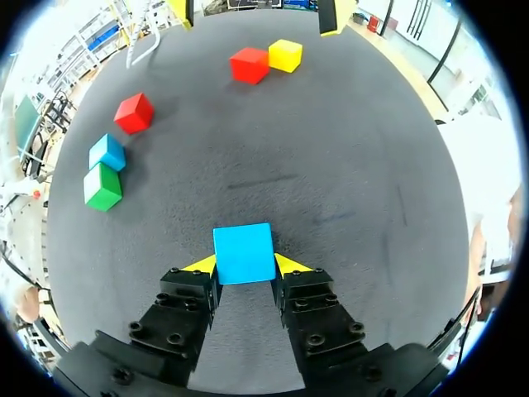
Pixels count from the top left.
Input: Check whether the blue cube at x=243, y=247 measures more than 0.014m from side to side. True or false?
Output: true
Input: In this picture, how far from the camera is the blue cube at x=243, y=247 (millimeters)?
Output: The depth is 86mm.
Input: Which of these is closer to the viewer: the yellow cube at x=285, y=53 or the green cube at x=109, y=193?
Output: The green cube, it seems.
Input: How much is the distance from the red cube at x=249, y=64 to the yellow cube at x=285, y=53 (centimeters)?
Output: It's about 4.8cm.
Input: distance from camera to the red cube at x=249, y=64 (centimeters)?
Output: 13.9cm or so.
